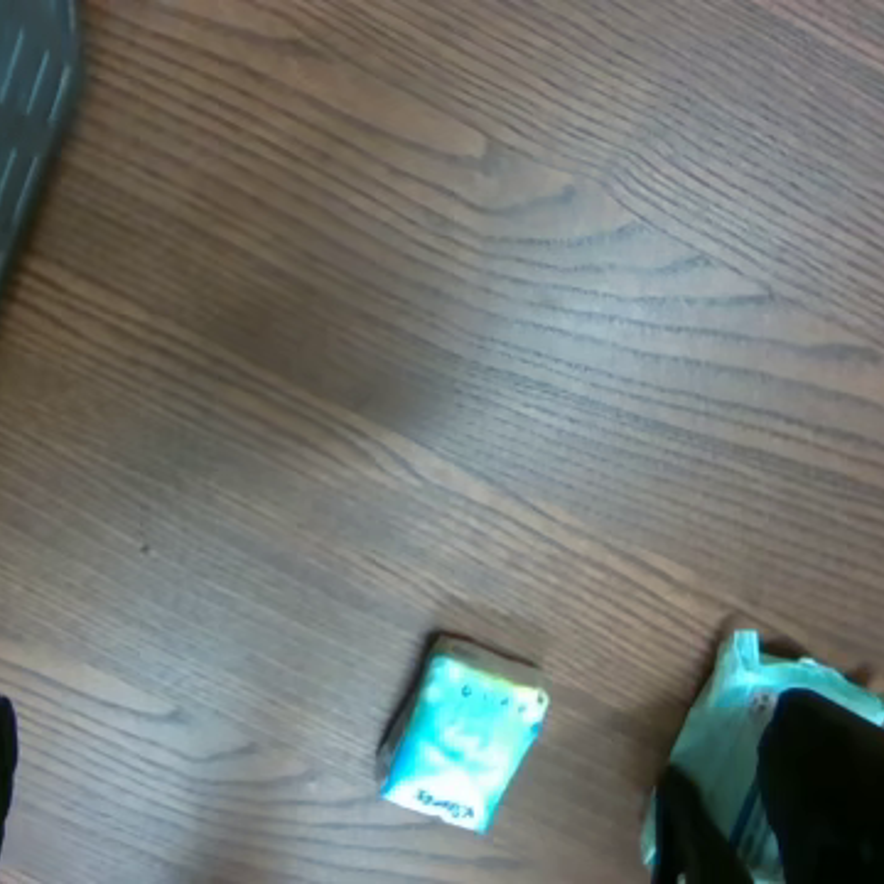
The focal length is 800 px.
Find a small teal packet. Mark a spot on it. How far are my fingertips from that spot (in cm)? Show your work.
Where the fingertips would meet: pixel (371, 726), depth ≈ 9.5 cm
Small teal packet: pixel (470, 720), depth ≈ 33.7 cm
Ahead = object depth − fingertip depth = 33.7 − 9.5 = 24.2 cm
Right of the fingertips ≈ 3.9 cm
Down from the fingertips ≈ 8.3 cm
Total distance = √(ahead² + right² + down²) = √(24.2² + 3.9² + 8.3²) = 25.9 cm
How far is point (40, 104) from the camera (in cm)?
25.6
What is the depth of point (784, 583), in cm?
35.2
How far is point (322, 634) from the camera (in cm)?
35.9
